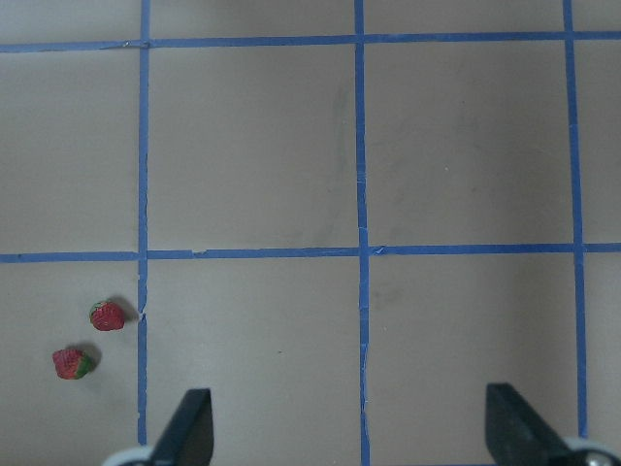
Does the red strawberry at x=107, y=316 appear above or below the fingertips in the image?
The red strawberry at x=107, y=316 appears above the fingertips in the image.
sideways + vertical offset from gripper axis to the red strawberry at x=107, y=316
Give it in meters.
You'd move 0.227 m left and 0.058 m down.
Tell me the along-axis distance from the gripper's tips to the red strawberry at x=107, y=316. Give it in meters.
The red strawberry at x=107, y=316: 0.299 m.
